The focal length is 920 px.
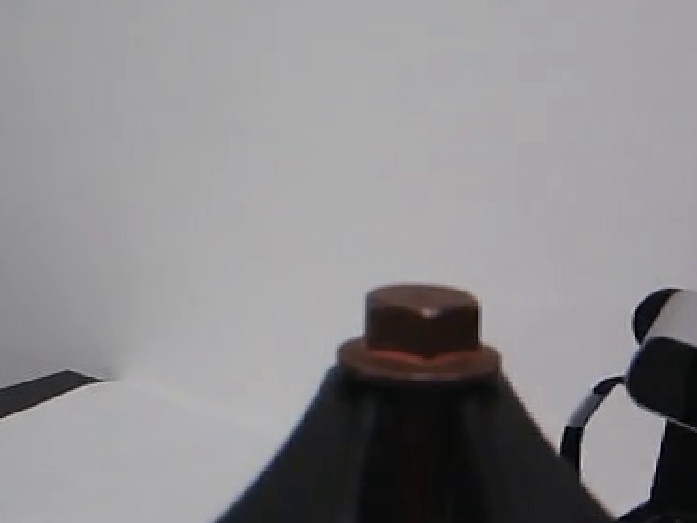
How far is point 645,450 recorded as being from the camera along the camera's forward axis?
0.72 m

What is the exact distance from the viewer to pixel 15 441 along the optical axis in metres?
0.76

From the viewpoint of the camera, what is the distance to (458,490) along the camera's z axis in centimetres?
10.6

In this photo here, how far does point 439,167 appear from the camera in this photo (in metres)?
0.77

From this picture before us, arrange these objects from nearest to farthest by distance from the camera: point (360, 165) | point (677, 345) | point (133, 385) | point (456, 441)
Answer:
point (456, 441) → point (677, 345) → point (360, 165) → point (133, 385)

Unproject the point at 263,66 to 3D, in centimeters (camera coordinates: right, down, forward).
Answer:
(-7.6, -17.5, 82.3)

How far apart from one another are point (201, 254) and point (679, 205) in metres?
0.43

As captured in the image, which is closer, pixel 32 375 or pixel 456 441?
pixel 456 441

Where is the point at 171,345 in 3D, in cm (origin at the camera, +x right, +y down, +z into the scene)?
(-16.7, 7.9, 89.9)

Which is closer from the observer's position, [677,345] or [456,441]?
[456,441]

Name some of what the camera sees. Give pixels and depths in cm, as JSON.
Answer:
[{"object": "bolt", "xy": [416, 330], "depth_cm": 11.5}]

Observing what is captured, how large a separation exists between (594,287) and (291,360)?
28.4cm

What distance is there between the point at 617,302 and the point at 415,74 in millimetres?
251

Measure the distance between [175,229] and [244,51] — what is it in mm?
181

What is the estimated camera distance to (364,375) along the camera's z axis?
11.3 cm

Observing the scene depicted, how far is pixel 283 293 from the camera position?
84.8 cm

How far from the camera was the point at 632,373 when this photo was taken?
22.1 cm

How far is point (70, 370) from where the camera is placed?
0.95m
